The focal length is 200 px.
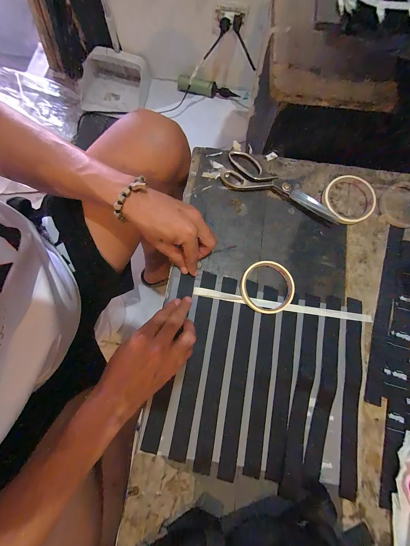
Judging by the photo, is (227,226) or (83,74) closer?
(227,226)

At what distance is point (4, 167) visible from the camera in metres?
0.250

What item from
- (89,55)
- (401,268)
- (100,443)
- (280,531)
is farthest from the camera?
(89,55)

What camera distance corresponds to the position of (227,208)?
361mm

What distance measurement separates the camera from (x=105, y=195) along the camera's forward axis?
0.811ft

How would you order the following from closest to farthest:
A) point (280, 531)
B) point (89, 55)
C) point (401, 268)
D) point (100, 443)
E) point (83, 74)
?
point (100, 443) → point (280, 531) → point (401, 268) → point (89, 55) → point (83, 74)

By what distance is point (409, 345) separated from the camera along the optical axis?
322 mm

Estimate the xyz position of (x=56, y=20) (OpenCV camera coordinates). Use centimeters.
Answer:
(-58.0, -99.2, 76.6)

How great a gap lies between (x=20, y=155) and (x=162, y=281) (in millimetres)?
462

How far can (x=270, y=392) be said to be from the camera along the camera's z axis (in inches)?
12.69

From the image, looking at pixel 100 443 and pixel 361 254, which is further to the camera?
pixel 361 254

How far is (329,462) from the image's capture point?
28.9 cm

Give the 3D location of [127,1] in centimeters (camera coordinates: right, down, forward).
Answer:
(-31.3, -109.3, 78.5)

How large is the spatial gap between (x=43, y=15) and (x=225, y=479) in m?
1.561

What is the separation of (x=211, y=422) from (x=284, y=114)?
62.4 centimetres

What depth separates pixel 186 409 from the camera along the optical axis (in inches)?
12.12

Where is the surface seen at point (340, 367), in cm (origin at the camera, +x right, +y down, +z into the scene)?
(22.4, 15.5, 32.2)

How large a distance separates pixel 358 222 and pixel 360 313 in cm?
16.6

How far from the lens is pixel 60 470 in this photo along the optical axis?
198 millimetres

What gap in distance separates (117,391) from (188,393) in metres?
0.128

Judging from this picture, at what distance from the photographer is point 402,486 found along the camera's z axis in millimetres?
275

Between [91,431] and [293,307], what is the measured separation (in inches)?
12.59

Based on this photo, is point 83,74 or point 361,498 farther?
point 83,74
